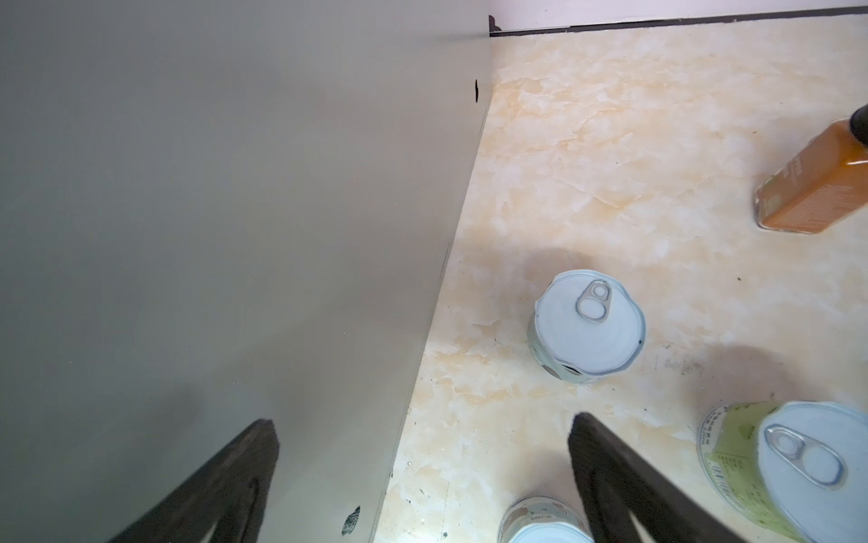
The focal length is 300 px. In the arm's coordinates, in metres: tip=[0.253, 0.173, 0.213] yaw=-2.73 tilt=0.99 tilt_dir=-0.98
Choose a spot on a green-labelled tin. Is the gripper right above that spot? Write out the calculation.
Green-labelled tin: pixel (730, 463)
Spot straight below the gripper: (478, 431)
Error right in the picture ~ 0.162 m
Error up in the picture ~ -0.018 m
Picture right, in the arm's axes = (cos(yaw), sin(yaw)) = (cos(-2.73), sin(-2.73)) = (-0.916, -0.400)
Picture up, in the arm's axes = (-sin(yaw), cos(yaw)) = (0.400, -0.916)
Move = error right * picture right + error up * picture up = 0.162 * (-0.916, -0.400) + (-0.018) * (0.400, -0.916) = (-0.156, -0.048) m
Goal = tip + move = (0.253, 0.173) + (-0.156, -0.048) = (0.097, 0.125) m
Length of the move = sqrt((-0.156)**2 + (-0.048)**2) = 0.163 m
Lined up (within 0.02 m)? 0.163 >= 0.02, so no
